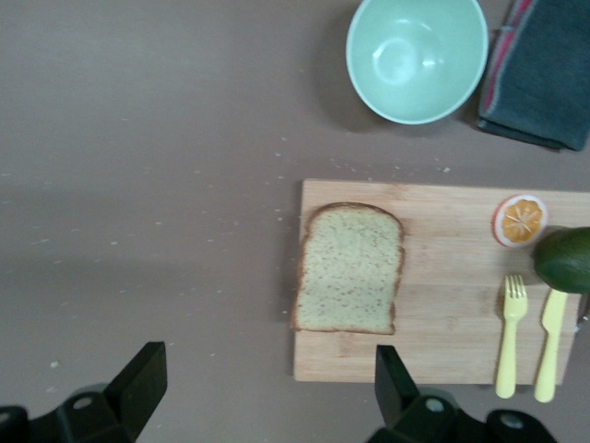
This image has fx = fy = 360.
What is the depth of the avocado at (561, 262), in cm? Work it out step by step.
True size ≈ 6.1 cm
Edges: (561, 229), (561, 290)
Apparent size = 290 - 229 = 61 px
Depth = focal length × true size / apparent size = 360 × 6.1 / 61 = 36.0 cm
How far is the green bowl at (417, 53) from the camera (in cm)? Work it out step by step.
True size ≈ 11.6 cm
Edges: (347, 62), (485, 62)
Apparent size = 485 - 347 = 138 px
Depth = focal length × true size / apparent size = 360 × 11.6 / 138 = 30.3 cm
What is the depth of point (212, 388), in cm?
43.4
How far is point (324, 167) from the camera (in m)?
0.375
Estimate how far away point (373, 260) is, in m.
0.368
